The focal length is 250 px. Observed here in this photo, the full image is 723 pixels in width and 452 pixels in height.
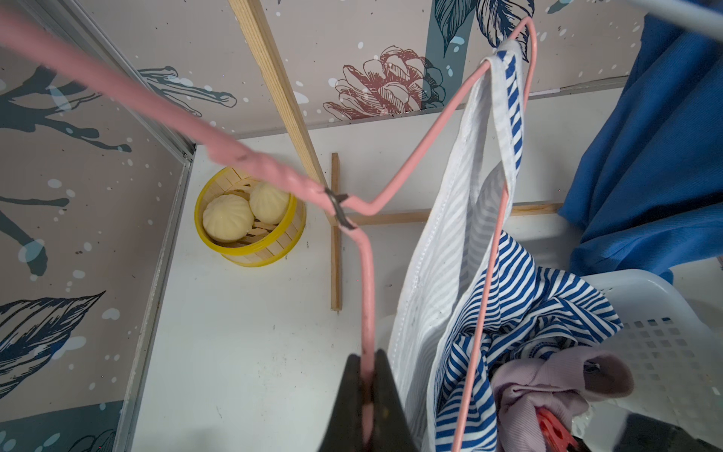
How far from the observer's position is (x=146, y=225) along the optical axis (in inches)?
18.84

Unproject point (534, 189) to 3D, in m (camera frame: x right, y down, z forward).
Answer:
(0.314, -0.053, 0.456)

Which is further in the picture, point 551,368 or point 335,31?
point 335,31

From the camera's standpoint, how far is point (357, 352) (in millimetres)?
362

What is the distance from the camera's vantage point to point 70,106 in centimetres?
37.2

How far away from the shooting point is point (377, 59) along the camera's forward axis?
0.497 meters

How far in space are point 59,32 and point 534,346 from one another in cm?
73.1

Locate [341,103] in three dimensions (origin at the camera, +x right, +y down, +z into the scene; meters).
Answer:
(-0.041, -0.243, 0.559)

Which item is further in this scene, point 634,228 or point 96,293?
point 96,293

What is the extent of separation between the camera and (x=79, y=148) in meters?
0.378

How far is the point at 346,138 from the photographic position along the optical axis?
537mm

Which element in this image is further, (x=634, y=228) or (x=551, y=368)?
(x=634, y=228)

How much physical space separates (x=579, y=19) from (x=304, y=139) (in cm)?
60.2

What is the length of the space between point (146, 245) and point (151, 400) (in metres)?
0.250

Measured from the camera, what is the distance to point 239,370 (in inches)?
14.29

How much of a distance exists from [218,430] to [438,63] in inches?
26.96

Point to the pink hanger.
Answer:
[367,281]

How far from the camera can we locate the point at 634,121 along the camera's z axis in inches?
11.44
